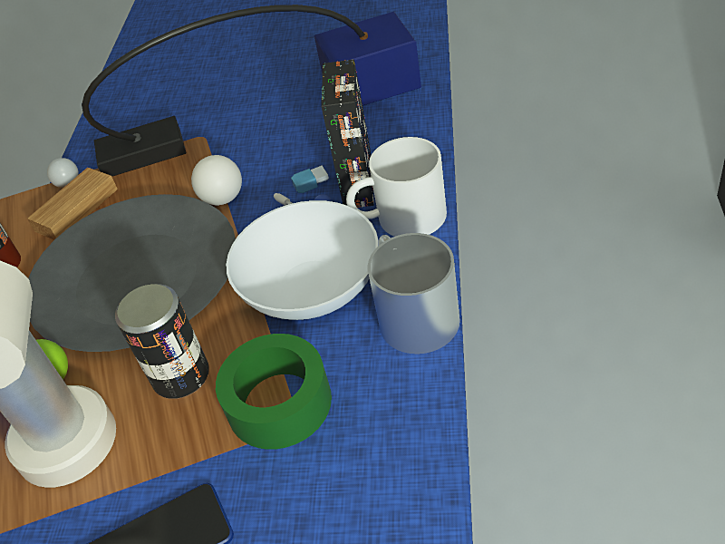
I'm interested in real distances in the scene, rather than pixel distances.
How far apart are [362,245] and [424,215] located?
0.275ft

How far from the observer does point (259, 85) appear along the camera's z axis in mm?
1322

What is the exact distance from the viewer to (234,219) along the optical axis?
1.11 metres

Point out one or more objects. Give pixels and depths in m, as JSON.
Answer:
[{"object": "box", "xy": [346, 129], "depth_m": 0.995}]

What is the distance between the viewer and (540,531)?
1.55 meters

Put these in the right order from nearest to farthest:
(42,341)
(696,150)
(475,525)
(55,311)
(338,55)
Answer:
(42,341) → (55,311) → (338,55) → (475,525) → (696,150)

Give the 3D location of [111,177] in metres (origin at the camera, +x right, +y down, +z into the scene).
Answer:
(-0.353, -0.134, 1.171)

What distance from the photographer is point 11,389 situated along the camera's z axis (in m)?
0.77

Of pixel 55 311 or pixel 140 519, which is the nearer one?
pixel 140 519

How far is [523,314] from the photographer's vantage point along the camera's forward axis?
6.300 ft

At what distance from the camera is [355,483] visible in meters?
0.81

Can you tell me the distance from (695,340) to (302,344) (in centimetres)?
121.5

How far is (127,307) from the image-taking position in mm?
846

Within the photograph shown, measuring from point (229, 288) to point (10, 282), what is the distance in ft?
1.01

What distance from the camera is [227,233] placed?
105.3cm

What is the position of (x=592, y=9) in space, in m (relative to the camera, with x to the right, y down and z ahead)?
(0.767, -0.876, 2.772)

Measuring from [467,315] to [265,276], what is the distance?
100.8cm

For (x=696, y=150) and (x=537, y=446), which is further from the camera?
(x=696, y=150)
